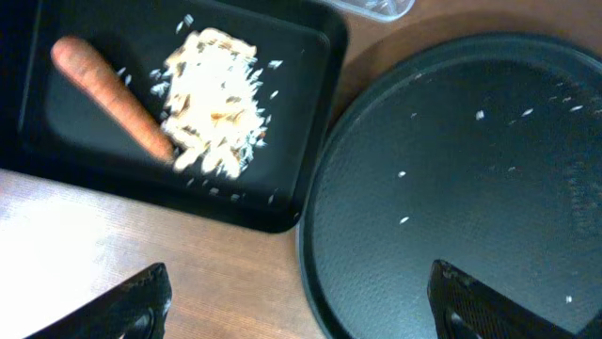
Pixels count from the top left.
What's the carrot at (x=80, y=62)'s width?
around 0.025 m
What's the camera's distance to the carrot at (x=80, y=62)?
around 0.234 m
